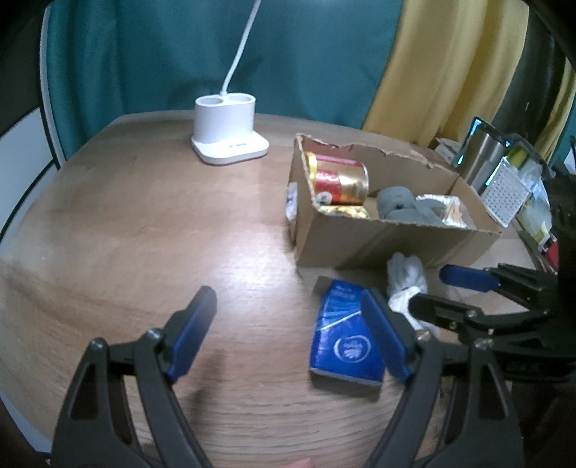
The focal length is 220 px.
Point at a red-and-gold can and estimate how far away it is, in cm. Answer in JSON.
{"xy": [338, 181], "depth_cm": 19.5}
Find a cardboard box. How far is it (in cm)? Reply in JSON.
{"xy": [327, 241], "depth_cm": 15.3}
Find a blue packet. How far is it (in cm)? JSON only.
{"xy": [342, 351], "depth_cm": 12.4}
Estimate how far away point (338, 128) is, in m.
0.455
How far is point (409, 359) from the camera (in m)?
0.061
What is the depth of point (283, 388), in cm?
11.9
